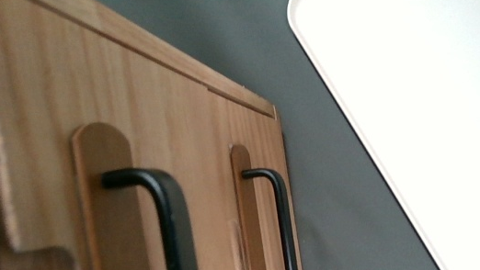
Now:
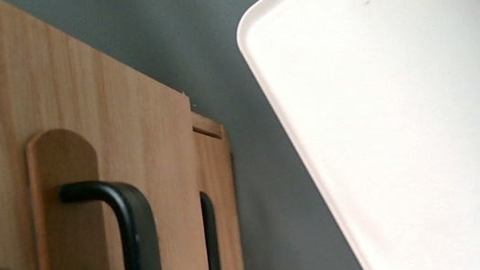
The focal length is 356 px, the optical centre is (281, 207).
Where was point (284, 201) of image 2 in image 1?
[340, 179]
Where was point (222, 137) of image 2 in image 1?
[274, 117]
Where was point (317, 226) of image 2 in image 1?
[375, 203]
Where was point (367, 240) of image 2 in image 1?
[427, 215]
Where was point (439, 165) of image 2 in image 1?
out of view
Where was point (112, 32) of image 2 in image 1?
[157, 15]
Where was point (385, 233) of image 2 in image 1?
[447, 208]
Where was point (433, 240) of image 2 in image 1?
out of view
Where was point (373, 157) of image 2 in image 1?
[433, 131]
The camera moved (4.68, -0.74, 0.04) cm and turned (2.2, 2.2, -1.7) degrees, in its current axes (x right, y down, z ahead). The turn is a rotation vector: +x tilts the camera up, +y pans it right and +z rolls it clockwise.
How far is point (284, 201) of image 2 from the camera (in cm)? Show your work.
Same point in image 1: (340, 179)
Lens distortion: small
Without the rotation = (340, 179) rotated by (-2.2, -2.2, 1.7) degrees = (327, 194)
Shift in x = 327 - 284 = 43 px
Pixels from centre = 327 - 281 = 46 px
Depth = (focal length * move right - pixels from centre * move ahead) / shift = (356 * 4.68 - 46 * 0.04) / 43 = (1666.08 - 1.84) / 43 = 1664.24 / 43 = 38.7 cm
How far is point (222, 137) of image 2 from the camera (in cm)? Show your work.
Same point in image 1: (274, 117)
Lens distortion: small
Without the rotation = (274, 117) rotated by (-2.2, -2.2, 1.7) degrees = (263, 131)
Shift in x = 263 - 222 = 41 px
Pixels from centre = 263 - 281 = -18 px
Depth = (focal length * move right - pixels from centre * move ahead) / shift = (356 * 4.68 - (-18) * 0.04) / 41 = (1666.08 - (-0.72)) / 41 = 1666.8 / 41 = 40.7 cm
